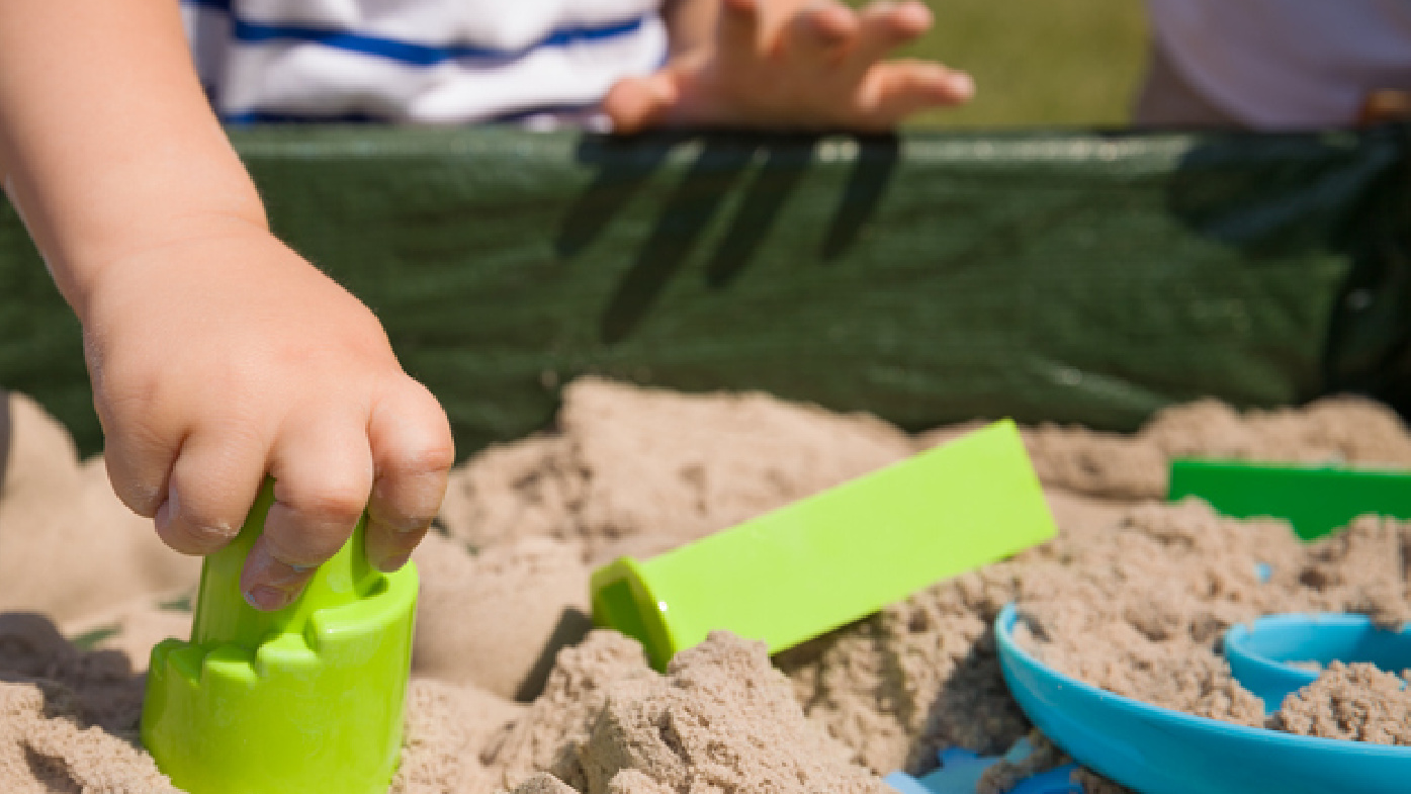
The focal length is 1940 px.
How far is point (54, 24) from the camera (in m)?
0.450
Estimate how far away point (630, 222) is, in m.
0.642
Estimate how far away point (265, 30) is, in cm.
63.2
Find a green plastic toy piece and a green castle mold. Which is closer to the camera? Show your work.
Green plastic toy piece: pixel (834, 551), depth: about 49.8 cm
Green castle mold: pixel (286, 685), depth: about 39.6 cm
Compare the depths: 39.6 < 49.8
Answer: green castle mold
